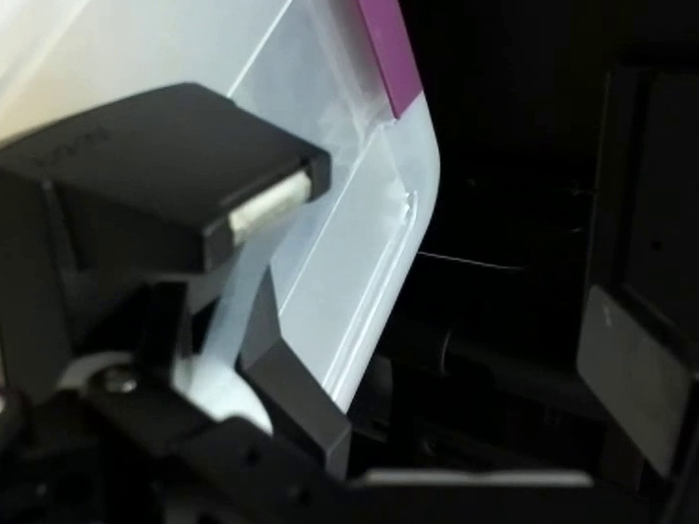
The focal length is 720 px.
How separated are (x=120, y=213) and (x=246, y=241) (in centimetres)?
2.7

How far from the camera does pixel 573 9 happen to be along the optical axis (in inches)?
22.50

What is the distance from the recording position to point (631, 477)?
2.391 ft

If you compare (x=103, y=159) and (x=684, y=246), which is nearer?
(x=103, y=159)

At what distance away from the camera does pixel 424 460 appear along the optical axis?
2.876ft

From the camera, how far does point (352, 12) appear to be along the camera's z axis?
0.964 ft

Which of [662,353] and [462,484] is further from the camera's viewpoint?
[662,353]

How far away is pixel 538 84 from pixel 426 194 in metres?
0.279

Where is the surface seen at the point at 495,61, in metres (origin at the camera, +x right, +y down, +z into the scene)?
(0.121, -0.170, 0.623)

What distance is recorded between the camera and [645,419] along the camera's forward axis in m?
0.146

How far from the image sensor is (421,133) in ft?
1.204

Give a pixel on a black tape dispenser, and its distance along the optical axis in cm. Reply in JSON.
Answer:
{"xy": [137, 160], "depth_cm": 15.0}

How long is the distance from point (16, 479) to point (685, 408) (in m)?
0.110

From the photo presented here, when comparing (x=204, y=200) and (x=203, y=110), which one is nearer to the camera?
(x=204, y=200)

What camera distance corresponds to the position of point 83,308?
5.92 inches

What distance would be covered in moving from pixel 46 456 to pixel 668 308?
63.5cm

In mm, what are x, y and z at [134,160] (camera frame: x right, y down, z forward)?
(-46, -22, 150)

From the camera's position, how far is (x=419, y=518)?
0.088 m
